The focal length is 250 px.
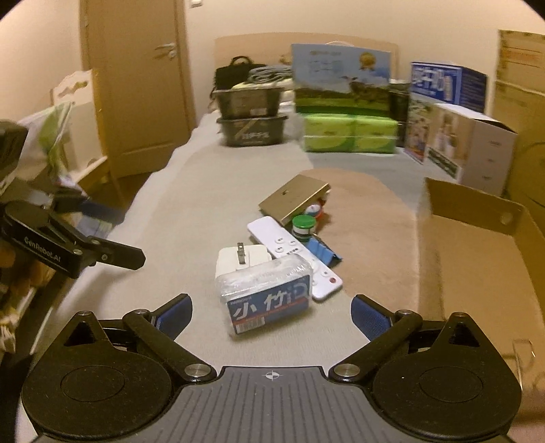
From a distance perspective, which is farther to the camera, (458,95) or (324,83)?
(324,83)

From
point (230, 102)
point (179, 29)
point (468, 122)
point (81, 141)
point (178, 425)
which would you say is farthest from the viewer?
point (179, 29)

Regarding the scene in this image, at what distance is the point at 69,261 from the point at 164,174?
50.0cm

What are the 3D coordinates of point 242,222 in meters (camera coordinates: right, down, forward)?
(-0.046, -0.021, 0.381)

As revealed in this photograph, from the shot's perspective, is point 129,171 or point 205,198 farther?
point 129,171

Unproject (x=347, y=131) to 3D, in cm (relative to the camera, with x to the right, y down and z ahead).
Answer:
(19.3, -26.8, 59.7)

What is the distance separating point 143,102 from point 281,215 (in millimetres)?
1851

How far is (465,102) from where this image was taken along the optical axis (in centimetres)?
36.0

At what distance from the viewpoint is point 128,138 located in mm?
1697

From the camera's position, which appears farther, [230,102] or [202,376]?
[230,102]

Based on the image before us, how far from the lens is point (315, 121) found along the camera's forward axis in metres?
0.583

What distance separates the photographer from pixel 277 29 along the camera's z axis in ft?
4.342

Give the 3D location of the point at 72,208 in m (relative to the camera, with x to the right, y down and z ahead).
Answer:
(-0.208, -0.028, 0.202)

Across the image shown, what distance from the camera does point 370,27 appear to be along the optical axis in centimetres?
128.5

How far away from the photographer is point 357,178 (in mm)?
494

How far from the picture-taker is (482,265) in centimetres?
26.9

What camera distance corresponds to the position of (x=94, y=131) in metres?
0.995

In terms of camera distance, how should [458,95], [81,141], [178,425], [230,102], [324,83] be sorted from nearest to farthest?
[178,425] → [458,95] → [324,83] → [230,102] → [81,141]

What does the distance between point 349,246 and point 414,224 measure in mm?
131

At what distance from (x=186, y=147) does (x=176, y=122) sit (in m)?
1.181

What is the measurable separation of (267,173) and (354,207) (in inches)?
8.18

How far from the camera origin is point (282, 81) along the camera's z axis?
1145 millimetres

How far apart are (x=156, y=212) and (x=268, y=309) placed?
31.0cm
